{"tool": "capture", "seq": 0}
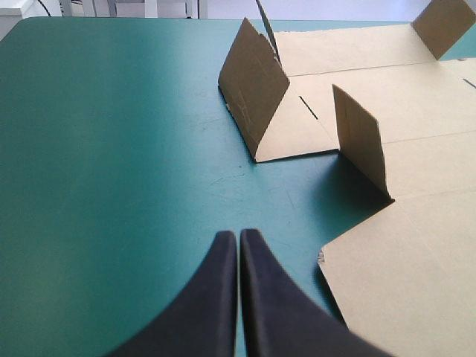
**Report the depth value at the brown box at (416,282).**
It's roughly 296 millimetres from the lens.

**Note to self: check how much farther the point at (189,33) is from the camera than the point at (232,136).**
Estimated 221 millimetres.

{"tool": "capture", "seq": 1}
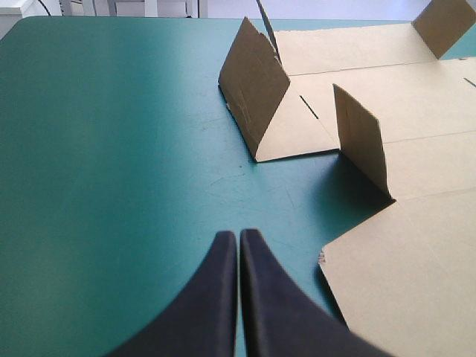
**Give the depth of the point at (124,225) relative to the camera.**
Close to 325 millimetres.

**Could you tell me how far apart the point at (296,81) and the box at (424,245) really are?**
The distance is about 298 millimetres.

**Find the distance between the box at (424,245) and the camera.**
324 millimetres, roughly.

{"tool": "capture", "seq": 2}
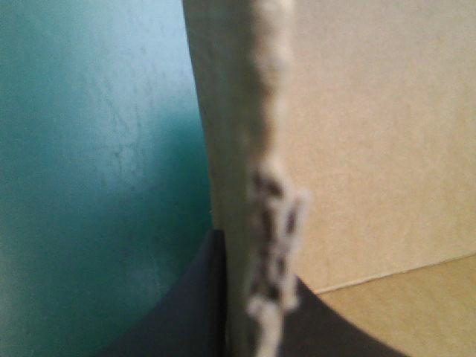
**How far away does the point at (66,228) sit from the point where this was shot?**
Depth: 250 millimetres.

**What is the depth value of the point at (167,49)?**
Approximately 287 millimetres.

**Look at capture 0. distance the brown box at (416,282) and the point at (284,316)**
271 millimetres

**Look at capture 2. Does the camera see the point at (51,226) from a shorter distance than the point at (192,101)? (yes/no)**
yes

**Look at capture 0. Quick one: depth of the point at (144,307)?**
I'd estimate 270 millimetres.

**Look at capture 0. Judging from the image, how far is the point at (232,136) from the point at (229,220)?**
129 millimetres or so.

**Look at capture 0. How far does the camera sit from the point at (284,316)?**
Close to 71 millimetres.

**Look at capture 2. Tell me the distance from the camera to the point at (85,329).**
Depth: 246 millimetres.

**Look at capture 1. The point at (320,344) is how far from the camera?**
It's 60 millimetres away.

